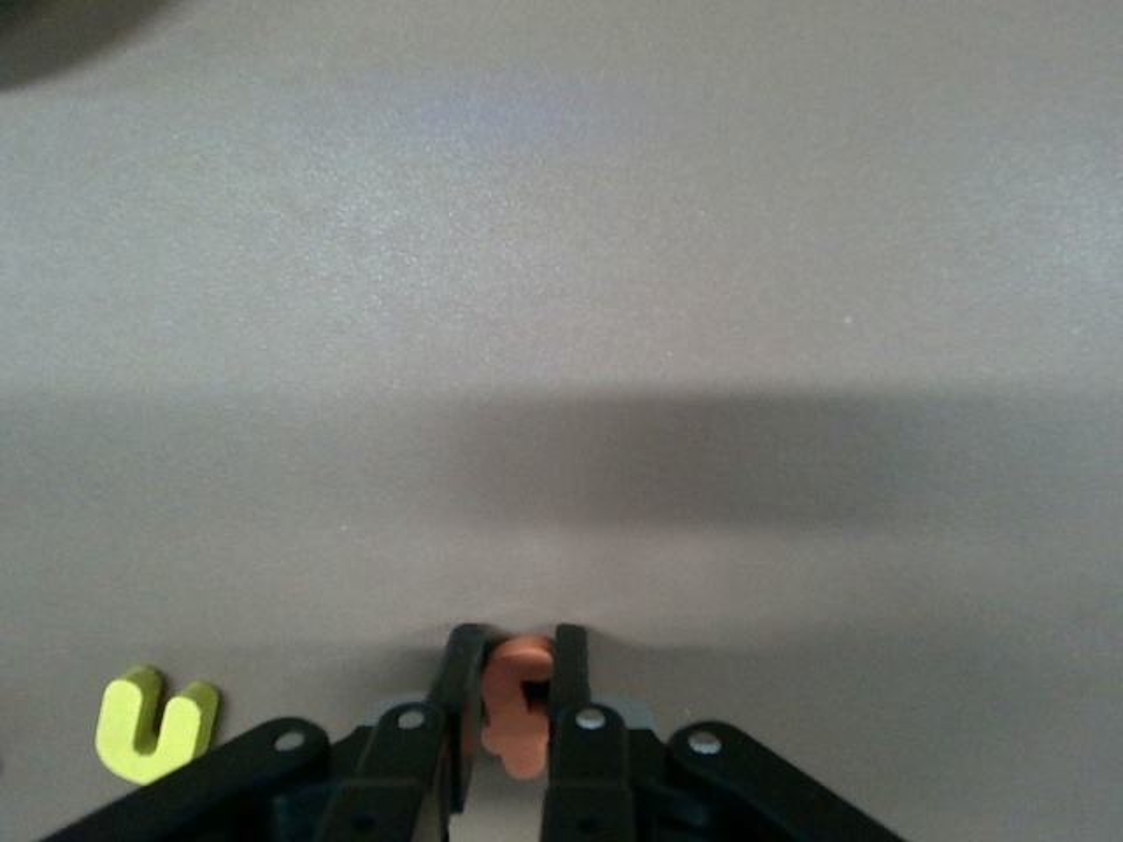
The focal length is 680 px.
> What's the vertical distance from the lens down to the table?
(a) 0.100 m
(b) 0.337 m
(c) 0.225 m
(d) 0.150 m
d
